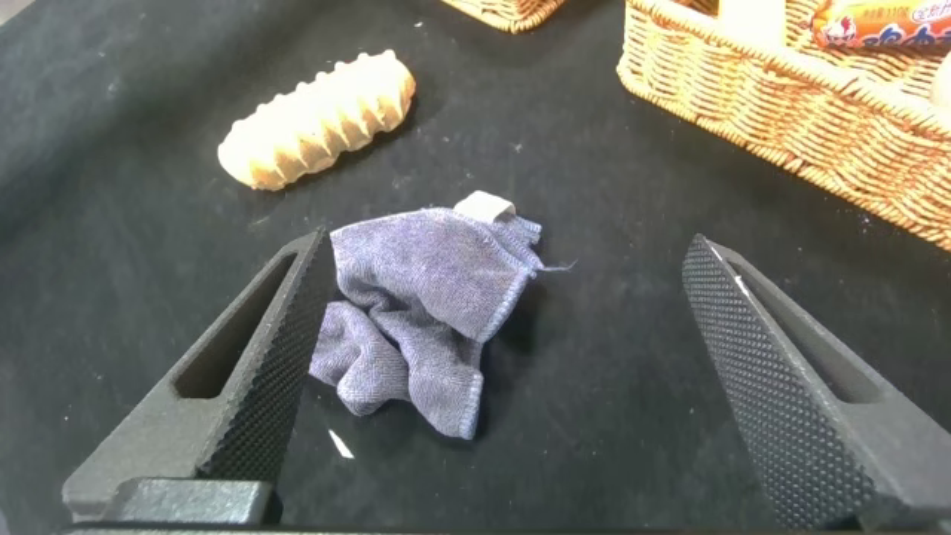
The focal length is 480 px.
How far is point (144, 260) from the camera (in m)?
0.356
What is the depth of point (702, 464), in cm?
21.4
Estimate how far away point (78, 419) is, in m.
0.313
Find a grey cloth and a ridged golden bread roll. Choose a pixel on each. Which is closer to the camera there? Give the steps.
Grey cloth: at (437, 268), depth ≈ 23.0 cm
Ridged golden bread roll: at (318, 121), depth ≈ 32.5 cm
Compare the depths: 23.0 < 32.5
Closer: grey cloth
